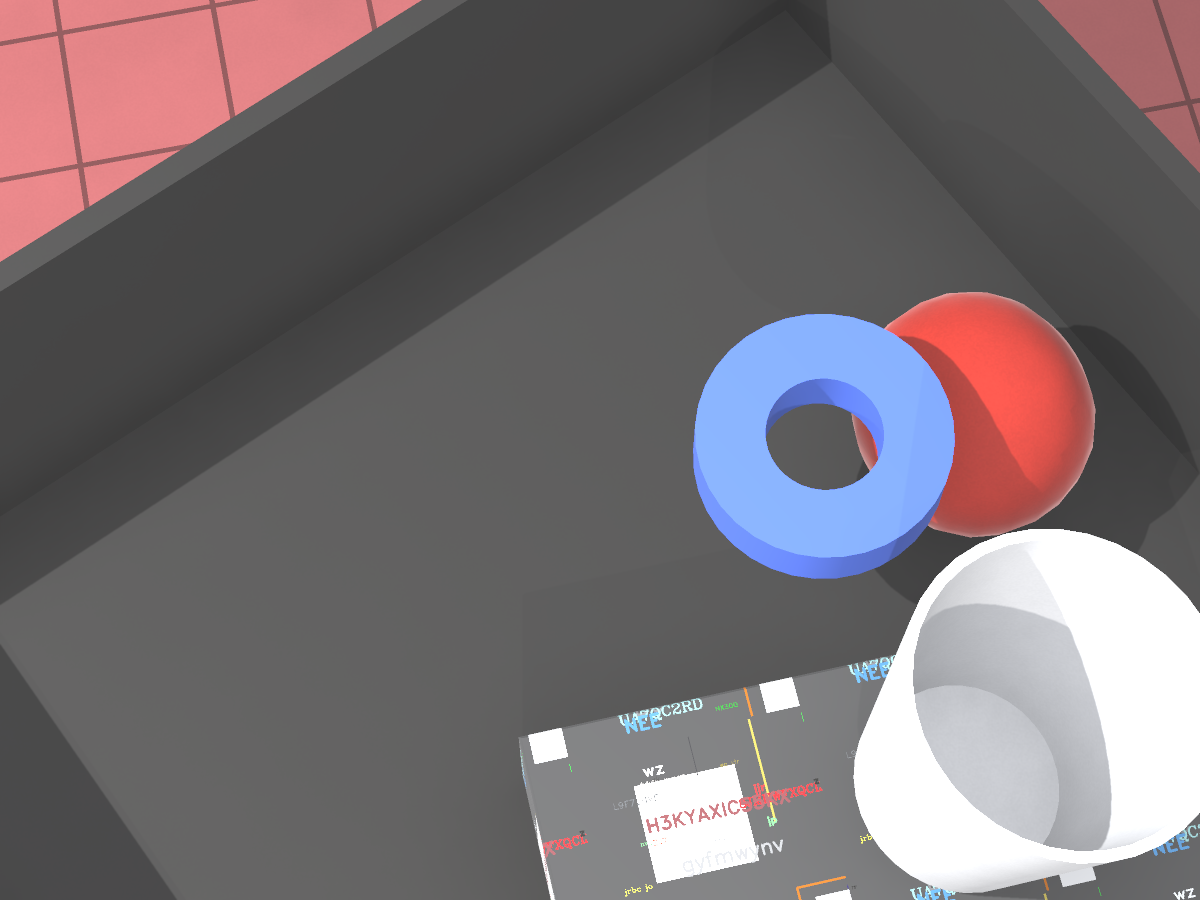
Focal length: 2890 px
| the cup @ <1035, 716> depth estimate (cm) | 78.4 |
| pixel <334, 590> camera depth (cm) | 85.0 |
| straight-line distance the cup @ <1035, 716> to pixel <1095, 770> (cm) | 2.7 |
| distance pixel <854, 674> to pixel <50, 413> (cm) | 24.1 |
| distance camera to pixel <221, 409> (cm) | 87.3 |
